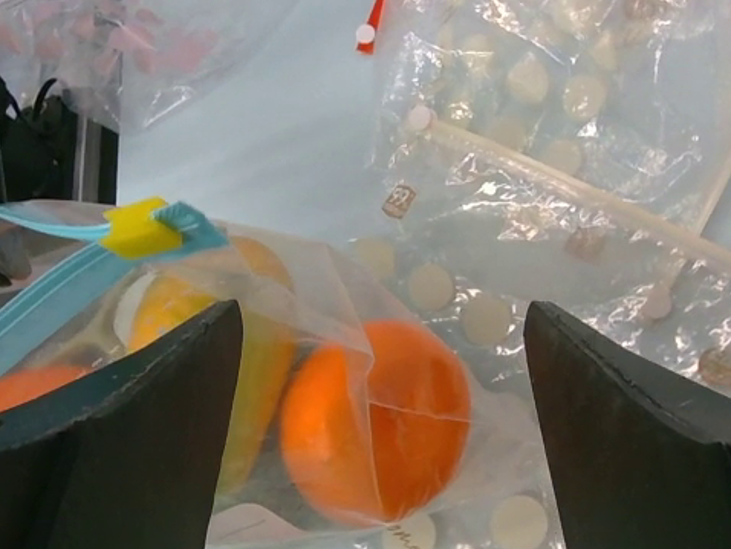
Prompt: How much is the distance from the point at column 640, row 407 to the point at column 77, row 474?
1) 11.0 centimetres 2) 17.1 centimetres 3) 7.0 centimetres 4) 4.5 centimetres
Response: 3) 7.0 centimetres

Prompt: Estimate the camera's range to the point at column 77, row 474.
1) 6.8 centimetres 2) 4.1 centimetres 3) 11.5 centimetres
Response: 1) 6.8 centimetres

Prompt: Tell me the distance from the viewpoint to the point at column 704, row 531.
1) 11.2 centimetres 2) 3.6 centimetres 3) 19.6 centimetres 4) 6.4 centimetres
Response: 4) 6.4 centimetres

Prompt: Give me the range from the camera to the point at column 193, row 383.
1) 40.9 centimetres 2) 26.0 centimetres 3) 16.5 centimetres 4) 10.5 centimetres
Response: 4) 10.5 centimetres

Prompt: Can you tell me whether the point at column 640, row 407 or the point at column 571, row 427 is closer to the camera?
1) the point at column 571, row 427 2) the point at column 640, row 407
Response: 2) the point at column 640, row 407

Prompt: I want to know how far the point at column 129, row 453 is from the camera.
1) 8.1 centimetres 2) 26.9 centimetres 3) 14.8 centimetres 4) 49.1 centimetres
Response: 1) 8.1 centimetres

